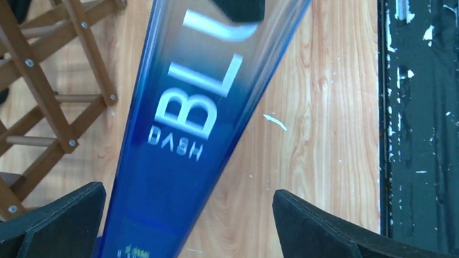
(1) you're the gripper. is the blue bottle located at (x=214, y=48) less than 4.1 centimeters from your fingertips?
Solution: No
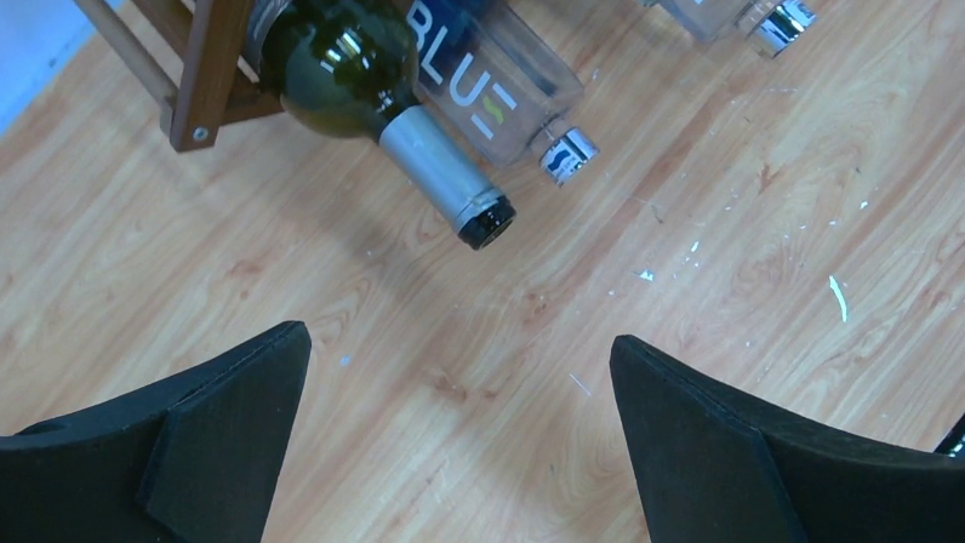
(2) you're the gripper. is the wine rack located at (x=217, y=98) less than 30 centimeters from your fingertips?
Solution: Yes
